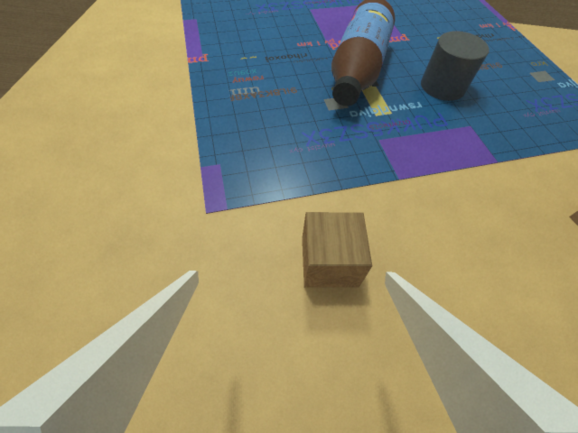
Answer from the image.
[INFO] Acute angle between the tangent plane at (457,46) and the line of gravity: 90°
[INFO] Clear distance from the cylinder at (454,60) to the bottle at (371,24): 54 millimeters
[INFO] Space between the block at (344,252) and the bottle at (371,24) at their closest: 163 millimeters
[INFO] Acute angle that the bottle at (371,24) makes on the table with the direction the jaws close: 72°
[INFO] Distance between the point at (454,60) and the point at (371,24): 106 millimeters
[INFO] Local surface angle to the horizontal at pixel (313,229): 0°
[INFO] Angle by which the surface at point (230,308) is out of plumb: 90°
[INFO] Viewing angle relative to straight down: 32°
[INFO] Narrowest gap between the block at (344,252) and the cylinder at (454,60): 241 millimeters
